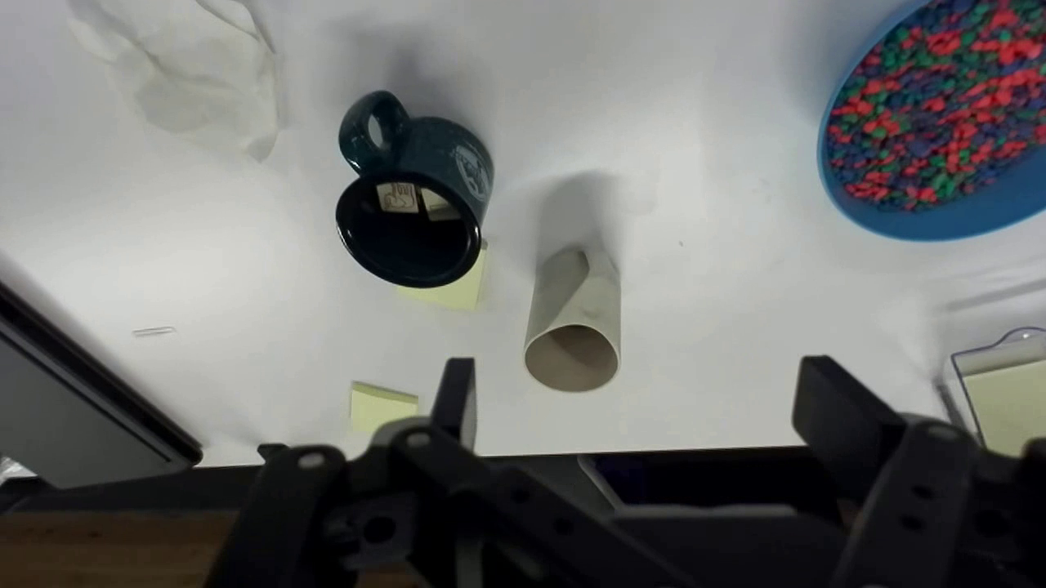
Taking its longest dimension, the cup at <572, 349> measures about 12.5cm.
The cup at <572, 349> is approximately 7.2cm in width.
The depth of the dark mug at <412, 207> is 46.3cm.
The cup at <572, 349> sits 52.9cm from the camera.
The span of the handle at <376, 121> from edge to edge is 4.5cm.
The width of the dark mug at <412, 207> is 9.1cm.
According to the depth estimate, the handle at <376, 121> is 41.0cm from the camera.
